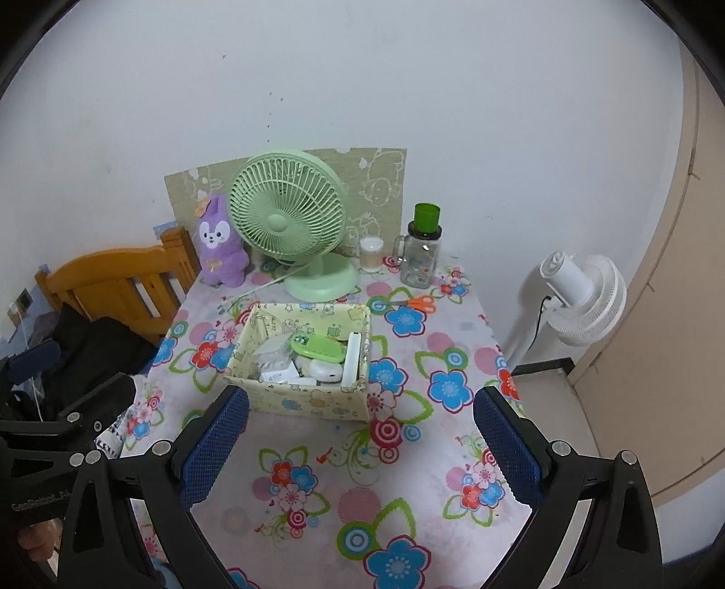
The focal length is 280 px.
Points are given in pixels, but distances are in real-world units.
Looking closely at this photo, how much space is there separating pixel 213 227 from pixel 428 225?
0.482m

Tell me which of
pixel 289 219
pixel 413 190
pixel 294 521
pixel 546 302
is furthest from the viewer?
pixel 546 302

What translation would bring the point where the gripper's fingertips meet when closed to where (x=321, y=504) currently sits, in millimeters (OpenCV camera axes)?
(-53, 227, 181)

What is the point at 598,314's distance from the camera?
53.1 centimetres

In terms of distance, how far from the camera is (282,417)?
1.334 feet

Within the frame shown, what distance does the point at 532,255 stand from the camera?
746 mm

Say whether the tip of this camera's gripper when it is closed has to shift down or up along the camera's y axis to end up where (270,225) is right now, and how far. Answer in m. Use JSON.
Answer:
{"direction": "up", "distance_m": 0.176}

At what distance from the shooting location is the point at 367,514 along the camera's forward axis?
30.0cm

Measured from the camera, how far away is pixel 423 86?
1.436 ft

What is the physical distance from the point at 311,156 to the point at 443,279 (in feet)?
1.397

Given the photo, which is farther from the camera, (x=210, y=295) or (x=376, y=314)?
(x=210, y=295)

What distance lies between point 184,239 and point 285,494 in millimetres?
644

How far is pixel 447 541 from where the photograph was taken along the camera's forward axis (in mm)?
262

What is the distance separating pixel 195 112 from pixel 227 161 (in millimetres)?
155

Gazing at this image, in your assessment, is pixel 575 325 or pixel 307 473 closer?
pixel 307 473

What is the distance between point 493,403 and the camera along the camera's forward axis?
9.3 centimetres

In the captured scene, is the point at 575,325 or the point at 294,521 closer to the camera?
the point at 294,521

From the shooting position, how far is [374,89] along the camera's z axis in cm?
44.4

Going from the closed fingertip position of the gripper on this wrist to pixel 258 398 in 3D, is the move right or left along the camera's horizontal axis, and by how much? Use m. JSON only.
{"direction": "left", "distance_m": 0.147}

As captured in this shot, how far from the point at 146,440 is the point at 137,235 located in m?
0.602

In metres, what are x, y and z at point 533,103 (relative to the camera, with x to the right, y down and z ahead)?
(0.415, -0.496, 0.432)

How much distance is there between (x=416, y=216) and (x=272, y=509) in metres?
0.569

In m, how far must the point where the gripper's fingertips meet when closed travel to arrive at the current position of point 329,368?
0.286

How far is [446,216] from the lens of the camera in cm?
66.2

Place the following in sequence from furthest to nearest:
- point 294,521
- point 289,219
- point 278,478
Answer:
point 289,219, point 278,478, point 294,521

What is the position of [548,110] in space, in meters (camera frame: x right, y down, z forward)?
(0.465, -0.494, 0.437)

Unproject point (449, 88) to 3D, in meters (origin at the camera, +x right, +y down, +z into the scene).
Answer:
(0.191, -0.476, 0.436)
